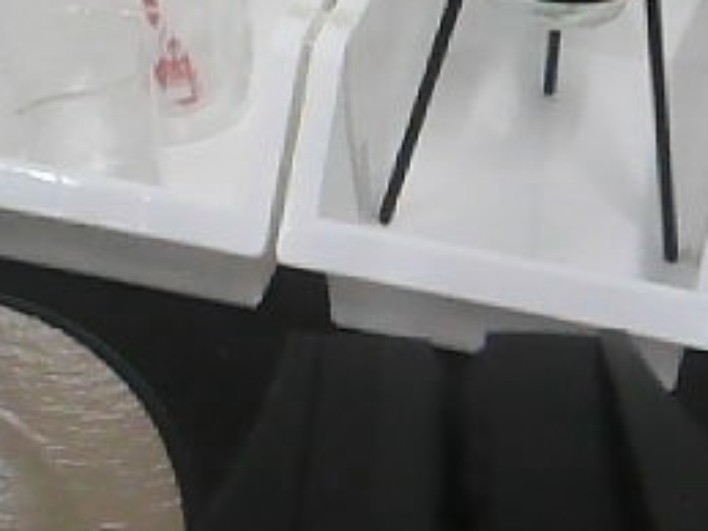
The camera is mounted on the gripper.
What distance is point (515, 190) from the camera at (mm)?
565 millimetres.
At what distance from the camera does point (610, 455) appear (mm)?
99 millimetres.
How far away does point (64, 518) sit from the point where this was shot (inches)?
15.3 inches.
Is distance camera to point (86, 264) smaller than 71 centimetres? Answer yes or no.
Yes.
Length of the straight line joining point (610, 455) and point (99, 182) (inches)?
15.8 inches.
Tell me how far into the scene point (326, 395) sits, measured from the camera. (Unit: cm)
10.4 centimetres.
